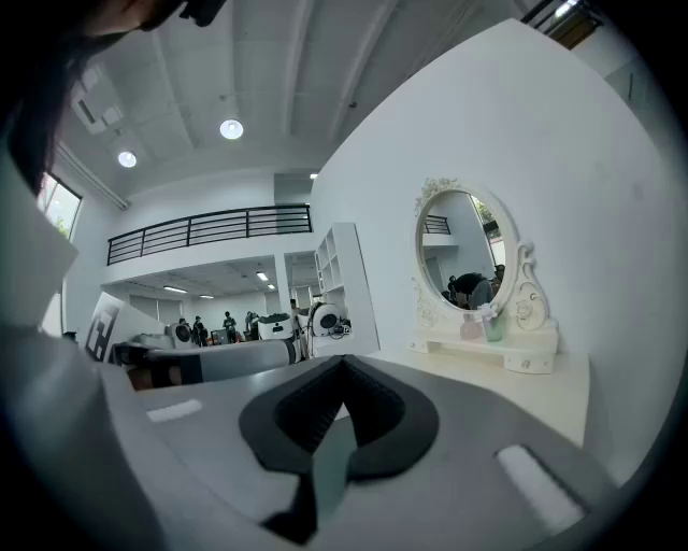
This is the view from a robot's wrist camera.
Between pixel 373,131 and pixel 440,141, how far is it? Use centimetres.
About 73.8 cm.
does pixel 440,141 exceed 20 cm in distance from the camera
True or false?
True.
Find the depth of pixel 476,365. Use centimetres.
About 48.8 cm.
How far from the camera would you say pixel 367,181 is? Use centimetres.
About 128.1 cm.
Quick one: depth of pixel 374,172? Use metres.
About 1.152 m.
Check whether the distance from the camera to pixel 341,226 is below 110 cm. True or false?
False.
